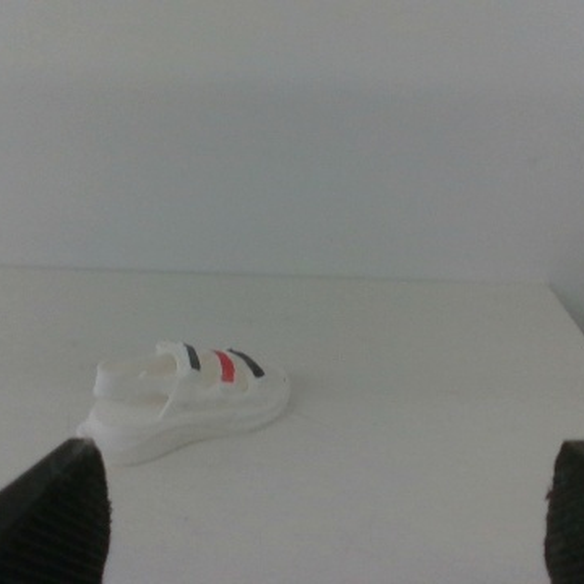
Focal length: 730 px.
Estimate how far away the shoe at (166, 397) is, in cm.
43.3
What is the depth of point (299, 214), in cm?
64.1
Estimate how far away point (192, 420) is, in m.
0.43
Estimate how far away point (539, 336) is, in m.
0.57
